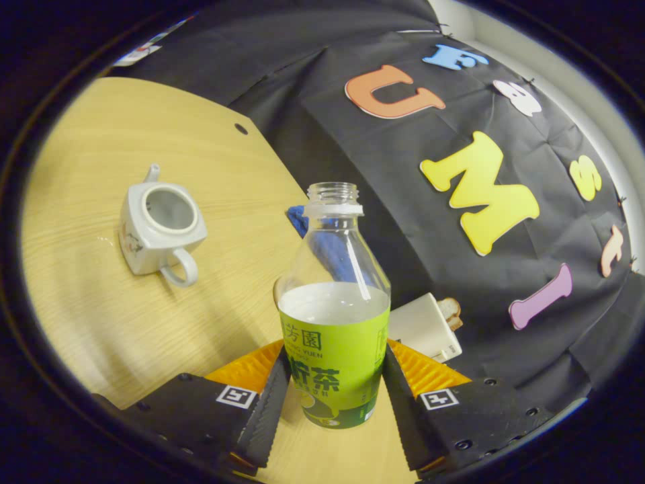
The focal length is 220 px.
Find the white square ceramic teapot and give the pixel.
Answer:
(158, 224)

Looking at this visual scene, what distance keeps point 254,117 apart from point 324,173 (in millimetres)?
493

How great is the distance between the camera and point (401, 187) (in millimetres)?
591

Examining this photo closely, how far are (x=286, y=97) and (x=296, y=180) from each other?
1.522ft

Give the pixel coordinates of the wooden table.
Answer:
(103, 121)

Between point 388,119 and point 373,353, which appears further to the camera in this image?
point 388,119

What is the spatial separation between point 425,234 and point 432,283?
164 mm

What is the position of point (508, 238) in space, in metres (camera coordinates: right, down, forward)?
(0.560, -0.017, 0.469)

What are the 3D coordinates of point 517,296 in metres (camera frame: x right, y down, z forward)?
(0.608, 0.192, 0.445)

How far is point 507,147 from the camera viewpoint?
45.4cm

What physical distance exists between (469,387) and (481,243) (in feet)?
1.992

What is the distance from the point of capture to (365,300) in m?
0.099

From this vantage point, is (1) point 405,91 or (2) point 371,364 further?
(1) point 405,91

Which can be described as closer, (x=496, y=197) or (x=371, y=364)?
(x=371, y=364)

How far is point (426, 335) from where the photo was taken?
377 mm

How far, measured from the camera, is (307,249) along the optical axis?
11.4cm

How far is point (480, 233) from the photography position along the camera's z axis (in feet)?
1.666

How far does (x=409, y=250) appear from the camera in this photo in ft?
1.924

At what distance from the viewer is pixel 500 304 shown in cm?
47.2
